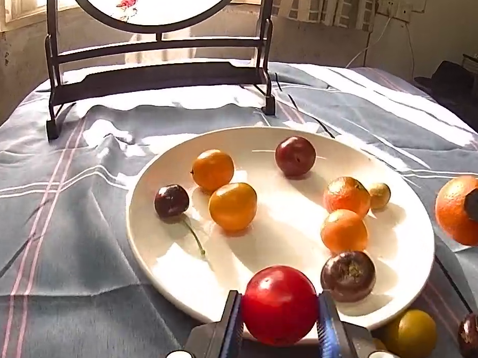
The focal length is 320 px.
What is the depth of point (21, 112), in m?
0.389
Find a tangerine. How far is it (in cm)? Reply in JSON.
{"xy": [343, 231], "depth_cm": 23.3}
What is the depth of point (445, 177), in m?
0.405
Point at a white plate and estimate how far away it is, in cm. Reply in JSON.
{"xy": [283, 234], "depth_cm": 26.5}
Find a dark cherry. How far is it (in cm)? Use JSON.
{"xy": [477, 334], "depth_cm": 18.8}
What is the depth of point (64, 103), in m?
0.388
